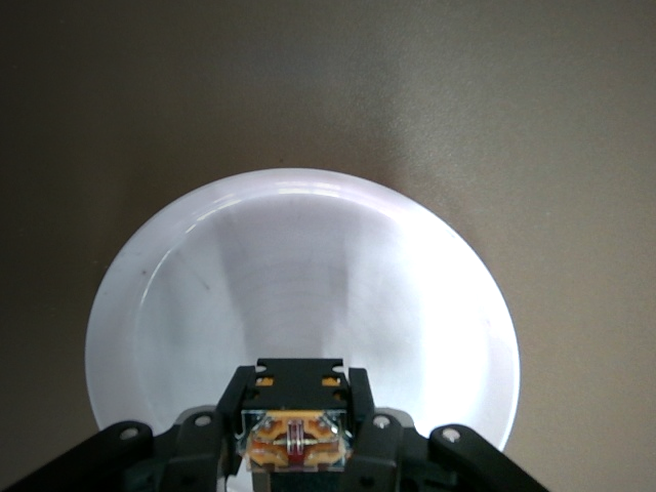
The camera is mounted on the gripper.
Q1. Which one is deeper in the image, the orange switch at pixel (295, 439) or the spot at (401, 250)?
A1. spot at (401, 250)

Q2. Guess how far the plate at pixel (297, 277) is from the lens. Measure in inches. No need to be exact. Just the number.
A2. 7

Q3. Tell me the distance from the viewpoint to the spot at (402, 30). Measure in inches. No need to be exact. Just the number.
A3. 6

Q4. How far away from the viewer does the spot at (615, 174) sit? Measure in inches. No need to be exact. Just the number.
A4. 6

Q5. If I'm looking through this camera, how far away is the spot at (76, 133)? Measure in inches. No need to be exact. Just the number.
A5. 7

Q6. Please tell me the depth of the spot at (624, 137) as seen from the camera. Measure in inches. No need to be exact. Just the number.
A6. 6

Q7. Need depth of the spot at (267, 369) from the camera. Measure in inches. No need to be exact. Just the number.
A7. 6

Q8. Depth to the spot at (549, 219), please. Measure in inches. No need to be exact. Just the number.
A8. 7

